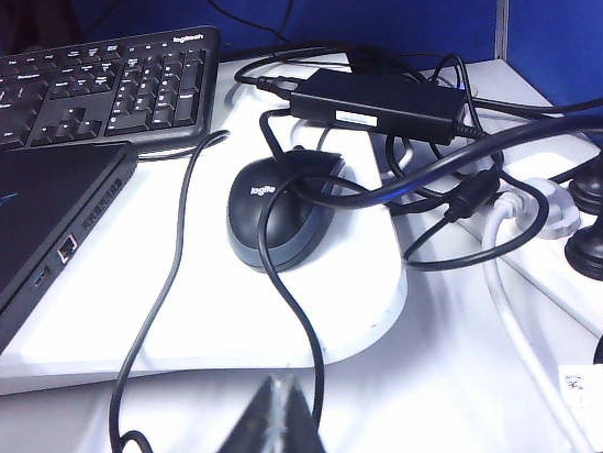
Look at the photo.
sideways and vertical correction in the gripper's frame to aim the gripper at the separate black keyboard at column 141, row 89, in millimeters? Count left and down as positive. [160, 74]
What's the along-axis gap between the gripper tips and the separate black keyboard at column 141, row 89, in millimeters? 351
